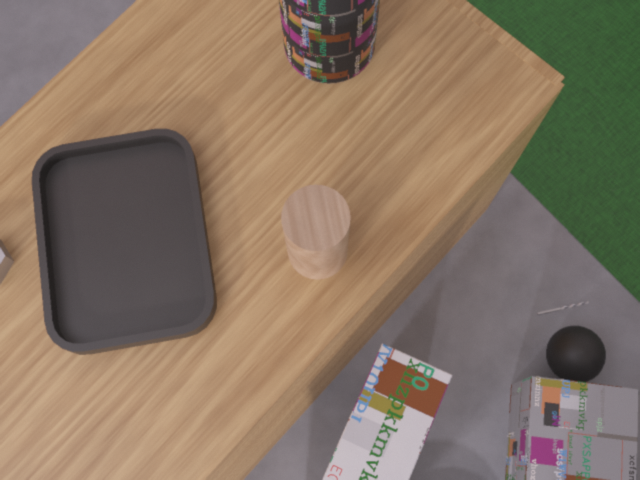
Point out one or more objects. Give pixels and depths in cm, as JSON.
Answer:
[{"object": "ball", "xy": [575, 354], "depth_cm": 79.2}]

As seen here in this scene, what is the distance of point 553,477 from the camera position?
28.63 inches

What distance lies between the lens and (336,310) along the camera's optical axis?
21.78 inches

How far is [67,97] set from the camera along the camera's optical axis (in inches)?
23.43

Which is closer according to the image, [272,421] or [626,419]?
[272,421]

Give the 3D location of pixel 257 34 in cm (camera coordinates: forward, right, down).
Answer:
(60.6, -4.6, -15.0)

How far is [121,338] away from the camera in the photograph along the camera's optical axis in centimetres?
53.4

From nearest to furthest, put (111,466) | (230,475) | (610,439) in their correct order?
(111,466)
(230,475)
(610,439)

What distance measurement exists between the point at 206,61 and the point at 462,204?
0.214 meters

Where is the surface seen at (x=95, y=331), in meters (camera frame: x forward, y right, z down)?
(0.548, -0.148, 0.060)

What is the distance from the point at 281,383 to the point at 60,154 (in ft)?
0.714

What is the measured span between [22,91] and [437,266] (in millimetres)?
498

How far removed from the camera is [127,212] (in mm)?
569

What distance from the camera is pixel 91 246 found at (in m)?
0.563

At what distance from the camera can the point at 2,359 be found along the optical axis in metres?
0.547

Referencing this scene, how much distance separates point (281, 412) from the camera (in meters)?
0.629
